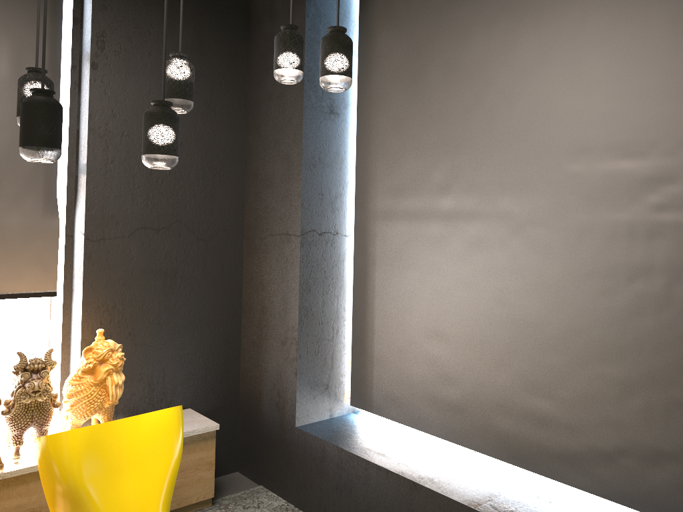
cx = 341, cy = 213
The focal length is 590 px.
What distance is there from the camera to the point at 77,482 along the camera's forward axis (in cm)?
244

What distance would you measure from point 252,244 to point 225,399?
1113 mm

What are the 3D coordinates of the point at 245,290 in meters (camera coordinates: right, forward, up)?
(-0.69, 4.23, -0.55)

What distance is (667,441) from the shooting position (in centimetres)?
247

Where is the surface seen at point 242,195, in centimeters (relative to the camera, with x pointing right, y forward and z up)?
(-72, 426, 13)

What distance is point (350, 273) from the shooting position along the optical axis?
4.03 m

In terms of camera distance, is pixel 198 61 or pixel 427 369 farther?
pixel 198 61

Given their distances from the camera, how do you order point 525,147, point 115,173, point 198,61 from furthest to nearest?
point 198,61 > point 115,173 > point 525,147

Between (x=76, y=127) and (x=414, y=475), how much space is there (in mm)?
2873

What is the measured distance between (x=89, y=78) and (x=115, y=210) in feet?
2.67

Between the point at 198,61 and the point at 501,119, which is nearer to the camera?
the point at 501,119

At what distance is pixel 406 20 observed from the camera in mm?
3700

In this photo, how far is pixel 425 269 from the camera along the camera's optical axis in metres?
3.51

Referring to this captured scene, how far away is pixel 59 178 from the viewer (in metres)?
3.82

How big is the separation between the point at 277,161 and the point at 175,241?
33.8 inches

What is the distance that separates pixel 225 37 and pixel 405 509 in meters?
3.20

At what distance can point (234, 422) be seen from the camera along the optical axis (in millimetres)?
4213

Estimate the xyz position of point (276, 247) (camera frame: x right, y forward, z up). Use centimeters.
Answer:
(-44, 395, -23)

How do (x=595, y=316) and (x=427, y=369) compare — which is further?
(x=427, y=369)

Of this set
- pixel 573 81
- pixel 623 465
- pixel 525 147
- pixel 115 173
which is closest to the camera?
pixel 623 465

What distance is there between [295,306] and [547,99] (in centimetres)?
194

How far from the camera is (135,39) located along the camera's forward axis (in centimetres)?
376

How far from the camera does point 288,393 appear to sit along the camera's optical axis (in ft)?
12.4
